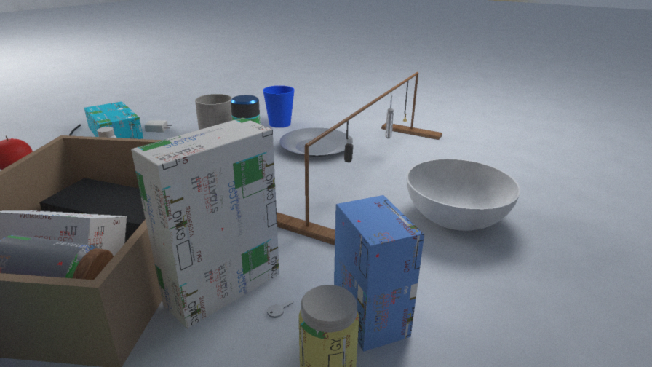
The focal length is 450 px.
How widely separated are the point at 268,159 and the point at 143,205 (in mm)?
162

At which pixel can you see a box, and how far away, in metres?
(210,215), 0.546 metres

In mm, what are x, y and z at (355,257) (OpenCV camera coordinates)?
(34, 86, 523)

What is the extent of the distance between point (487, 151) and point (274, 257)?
678 mm

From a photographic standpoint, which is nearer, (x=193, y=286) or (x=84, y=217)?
(x=193, y=286)

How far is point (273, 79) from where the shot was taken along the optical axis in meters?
1.687

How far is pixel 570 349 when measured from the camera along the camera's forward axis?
0.557m

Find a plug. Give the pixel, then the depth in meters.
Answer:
(348, 150), 0.849 meters

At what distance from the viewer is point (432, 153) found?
1091 millimetres

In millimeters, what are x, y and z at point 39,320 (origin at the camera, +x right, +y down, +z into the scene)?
(-318, 151, 500)

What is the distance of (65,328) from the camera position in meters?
0.502

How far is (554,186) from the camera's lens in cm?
94.5

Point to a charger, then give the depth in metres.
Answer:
(156, 126), 1.187 metres

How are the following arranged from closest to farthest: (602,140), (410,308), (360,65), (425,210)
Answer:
(410,308), (425,210), (602,140), (360,65)

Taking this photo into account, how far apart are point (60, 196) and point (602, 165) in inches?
44.37

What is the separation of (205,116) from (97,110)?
0.313 meters

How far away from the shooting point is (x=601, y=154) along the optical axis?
109.4 centimetres

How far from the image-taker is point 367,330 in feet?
1.753

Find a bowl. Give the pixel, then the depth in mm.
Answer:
(461, 191), 878 mm

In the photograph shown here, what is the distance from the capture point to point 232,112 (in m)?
1.058
